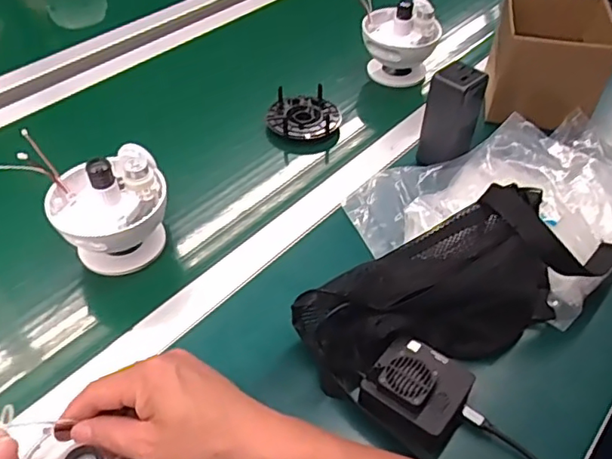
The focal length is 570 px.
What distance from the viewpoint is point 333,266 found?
61.1 centimetres

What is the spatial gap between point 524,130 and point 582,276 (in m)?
0.213

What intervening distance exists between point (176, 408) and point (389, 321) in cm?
22.0

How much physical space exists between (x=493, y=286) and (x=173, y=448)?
12.81 inches

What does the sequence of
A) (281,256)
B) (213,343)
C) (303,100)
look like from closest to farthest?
(213,343)
(281,256)
(303,100)

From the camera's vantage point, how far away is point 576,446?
499mm

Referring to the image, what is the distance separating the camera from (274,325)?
0.568 meters

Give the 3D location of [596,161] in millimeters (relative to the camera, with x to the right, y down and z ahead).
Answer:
(338, -79, 665)

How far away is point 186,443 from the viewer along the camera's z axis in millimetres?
344

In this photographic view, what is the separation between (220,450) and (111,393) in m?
0.080

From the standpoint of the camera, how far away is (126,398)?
0.360 m

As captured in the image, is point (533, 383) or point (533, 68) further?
point (533, 68)

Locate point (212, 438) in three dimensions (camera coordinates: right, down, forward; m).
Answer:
(-0.056, 0.125, 0.345)

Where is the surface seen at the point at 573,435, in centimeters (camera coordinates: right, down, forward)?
(23.9, 18.3, 50.9)

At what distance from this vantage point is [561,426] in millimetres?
512

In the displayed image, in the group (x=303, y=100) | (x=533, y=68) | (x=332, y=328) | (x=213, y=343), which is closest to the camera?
(x=332, y=328)

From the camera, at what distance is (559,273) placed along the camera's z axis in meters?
0.556

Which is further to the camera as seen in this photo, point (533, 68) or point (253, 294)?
point (533, 68)

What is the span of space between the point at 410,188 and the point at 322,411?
0.939ft

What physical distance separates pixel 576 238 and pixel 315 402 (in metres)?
0.323

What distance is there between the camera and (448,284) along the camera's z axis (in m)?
0.518

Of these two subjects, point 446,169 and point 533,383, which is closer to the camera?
point 533,383

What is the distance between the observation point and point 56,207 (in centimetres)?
57.7
